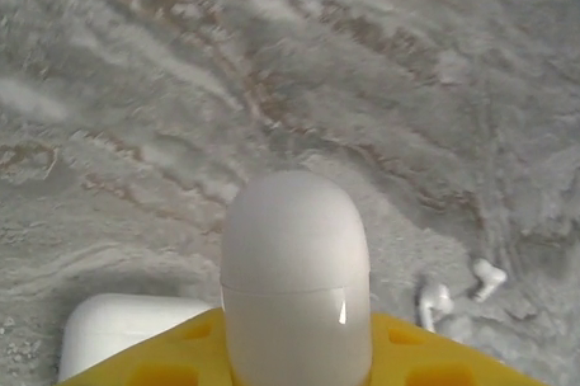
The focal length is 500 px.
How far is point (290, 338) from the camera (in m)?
0.060
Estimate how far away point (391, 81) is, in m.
0.349
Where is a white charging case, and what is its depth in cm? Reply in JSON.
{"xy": [295, 296], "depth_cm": 6.0}
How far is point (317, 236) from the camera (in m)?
0.062
